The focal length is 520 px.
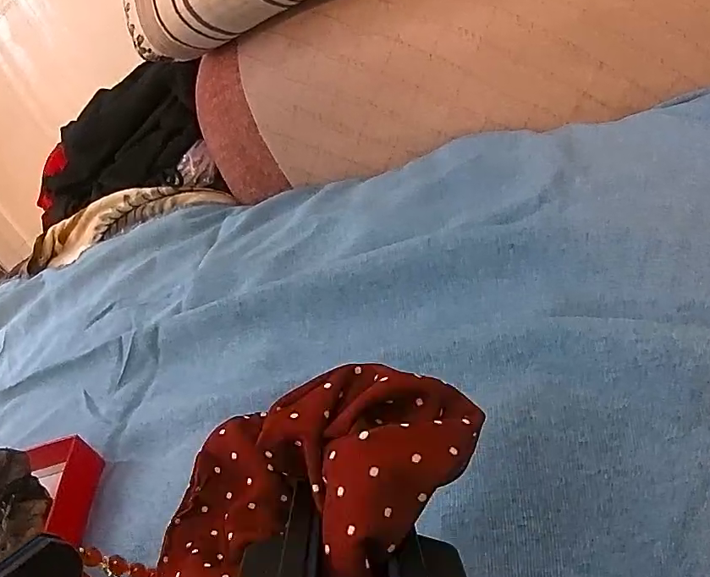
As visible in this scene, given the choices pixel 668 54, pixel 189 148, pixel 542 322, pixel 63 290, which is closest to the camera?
pixel 542 322

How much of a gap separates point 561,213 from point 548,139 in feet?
0.390

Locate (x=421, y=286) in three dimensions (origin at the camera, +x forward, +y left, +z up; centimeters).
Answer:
(29.9, -3.8, 0.2)

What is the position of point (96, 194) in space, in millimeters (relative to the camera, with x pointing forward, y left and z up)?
(657, 358, 142)

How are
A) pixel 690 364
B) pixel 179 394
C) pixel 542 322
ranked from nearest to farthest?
pixel 690 364, pixel 542 322, pixel 179 394

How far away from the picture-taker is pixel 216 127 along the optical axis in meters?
0.556

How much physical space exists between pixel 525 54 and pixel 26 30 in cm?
89.5

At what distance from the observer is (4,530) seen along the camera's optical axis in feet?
0.816

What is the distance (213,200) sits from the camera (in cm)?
59.9

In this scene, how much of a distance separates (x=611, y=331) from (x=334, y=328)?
0.158 meters

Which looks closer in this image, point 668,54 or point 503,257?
point 503,257

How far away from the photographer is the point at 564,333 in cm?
22.5

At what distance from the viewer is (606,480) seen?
0.559ft

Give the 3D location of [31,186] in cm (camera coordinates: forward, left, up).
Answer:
(103.2, 74.5, 26.4)

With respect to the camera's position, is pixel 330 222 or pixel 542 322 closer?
pixel 542 322

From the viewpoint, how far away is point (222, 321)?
355mm

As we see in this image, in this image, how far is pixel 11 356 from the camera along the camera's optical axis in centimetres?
55.1

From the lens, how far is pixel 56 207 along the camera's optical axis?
2.494ft

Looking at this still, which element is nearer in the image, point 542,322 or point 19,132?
point 542,322

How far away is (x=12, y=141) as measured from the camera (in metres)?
0.949

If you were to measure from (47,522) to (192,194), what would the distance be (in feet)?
1.430

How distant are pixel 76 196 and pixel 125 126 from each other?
149 mm

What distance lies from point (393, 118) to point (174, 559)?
1.446 ft
